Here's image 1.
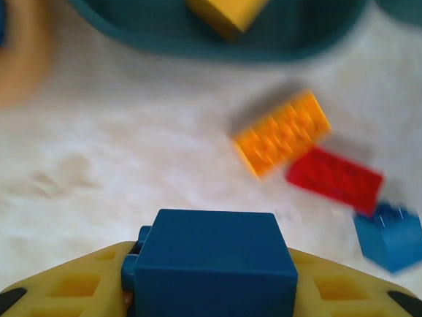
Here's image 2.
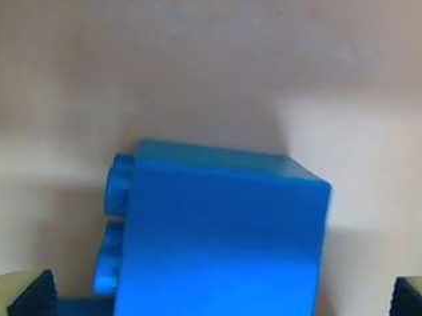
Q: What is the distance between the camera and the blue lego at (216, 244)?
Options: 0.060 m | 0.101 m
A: 0.101 m
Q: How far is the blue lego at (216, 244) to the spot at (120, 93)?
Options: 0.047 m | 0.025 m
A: 0.047 m
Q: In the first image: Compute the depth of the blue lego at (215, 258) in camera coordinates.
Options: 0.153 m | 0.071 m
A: 0.071 m
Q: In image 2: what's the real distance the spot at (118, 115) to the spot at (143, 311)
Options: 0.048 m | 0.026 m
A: 0.048 m
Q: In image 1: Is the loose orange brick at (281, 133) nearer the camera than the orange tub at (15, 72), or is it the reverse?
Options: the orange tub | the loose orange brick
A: the orange tub
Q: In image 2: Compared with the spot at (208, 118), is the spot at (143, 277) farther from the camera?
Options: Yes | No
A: No
